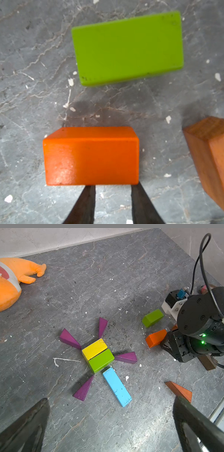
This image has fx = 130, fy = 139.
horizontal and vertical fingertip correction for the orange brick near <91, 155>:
Left 1 centimetre, up 3 centimetres
